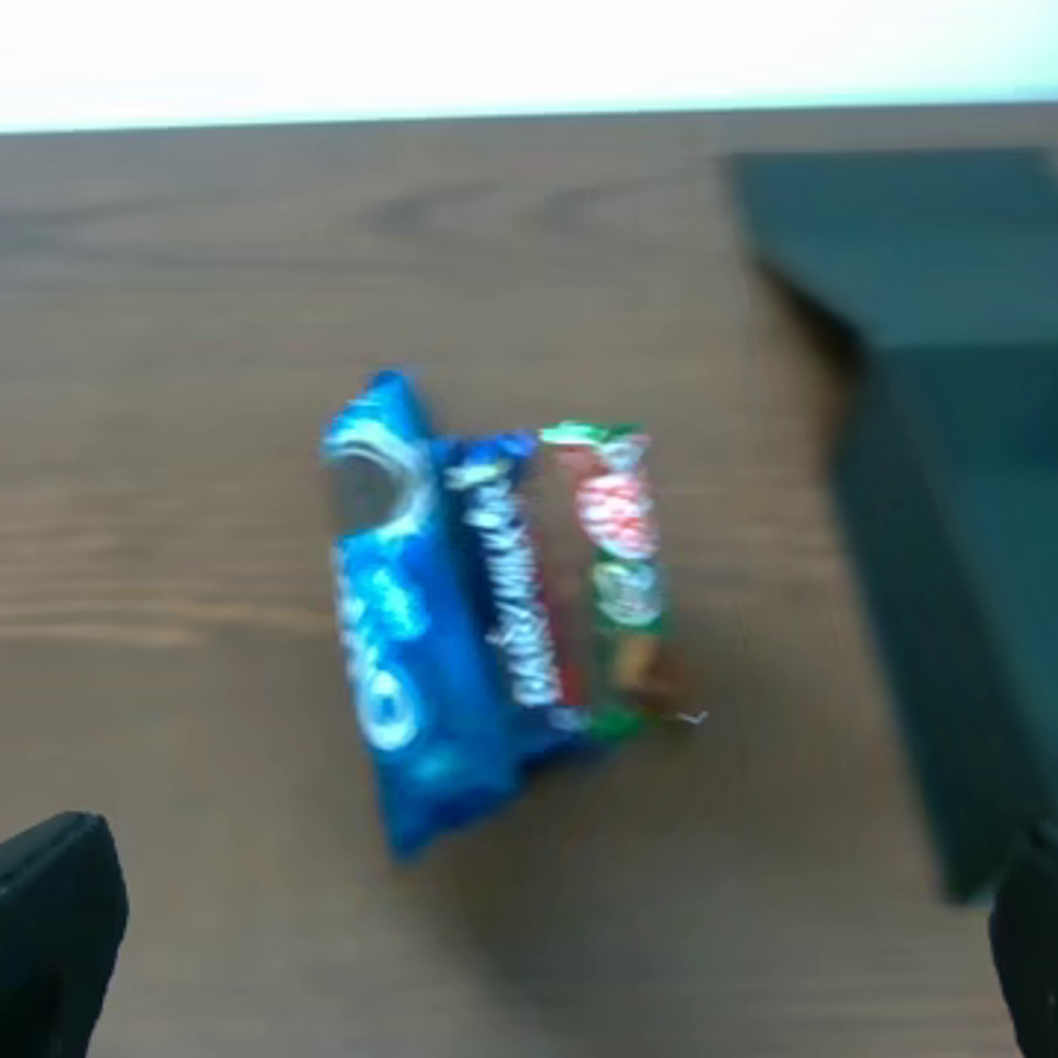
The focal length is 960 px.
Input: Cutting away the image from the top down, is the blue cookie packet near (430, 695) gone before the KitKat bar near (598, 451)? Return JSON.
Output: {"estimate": "no"}
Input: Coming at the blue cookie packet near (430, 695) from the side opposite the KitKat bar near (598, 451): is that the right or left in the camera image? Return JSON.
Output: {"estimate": "left"}
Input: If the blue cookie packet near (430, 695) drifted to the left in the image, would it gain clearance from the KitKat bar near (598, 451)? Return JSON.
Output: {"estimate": "yes"}
